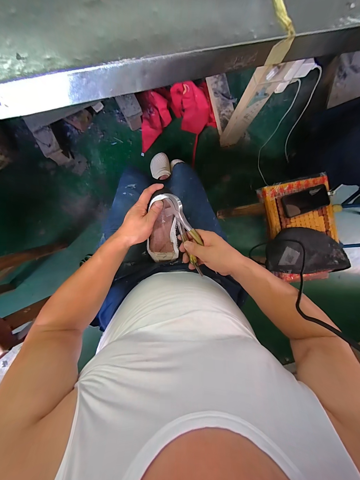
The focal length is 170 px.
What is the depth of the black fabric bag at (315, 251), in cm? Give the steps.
Edge pixels: (265, 255), (347, 256)
Actual span across the view ≈ 28.4 cm
Apparent span = √((347 − 265)² + (256 − 255)²) = 82 px
Depth = focal length × actual span / apparent span = 170 × 28.4 / 82 = 58.9 cm
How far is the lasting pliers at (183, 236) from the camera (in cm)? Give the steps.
Edge pixels: (167, 193), (202, 276)
Actual span across the view ≈ 19.3 cm
Apparent span = √((202 − 167)² + (276 − 193)²) = 90 px
Depth = focal length × actual span / apparent span = 170 × 19.3 / 90 = 36.5 cm
